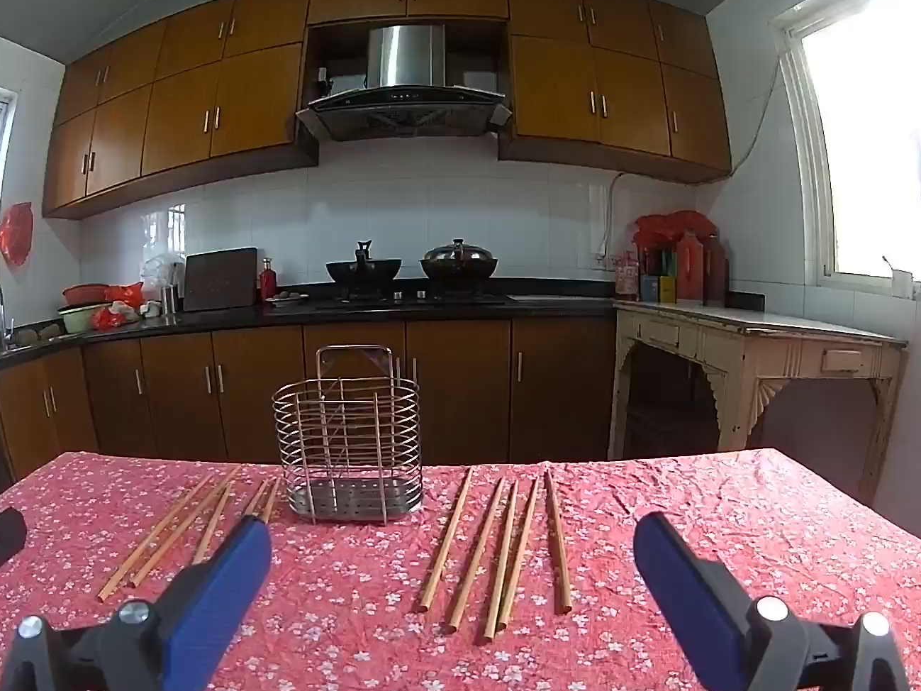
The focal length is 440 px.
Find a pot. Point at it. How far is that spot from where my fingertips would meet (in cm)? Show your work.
Where the fingertips would meet: at (458, 518), depth: about 12.9 cm
Pot: at (458, 260), depth: about 165.1 cm
Ahead = object depth - fingertip depth = 165.1 - 12.9 = 152.2 cm
Right of the fingertips: about 1.3 cm
Down from the fingertips: about -57.5 cm
Distance = sqrt(ahead^2 + right^2 + down^2) = sqrt(152.2^2 + 1.3^2 + (-57.5)^2) = 162.7 cm
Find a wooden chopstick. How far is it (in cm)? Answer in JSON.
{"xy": [127, 564], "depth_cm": 30.4}
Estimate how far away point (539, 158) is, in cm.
183.9
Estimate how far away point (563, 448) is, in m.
1.692
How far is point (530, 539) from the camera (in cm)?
40.2
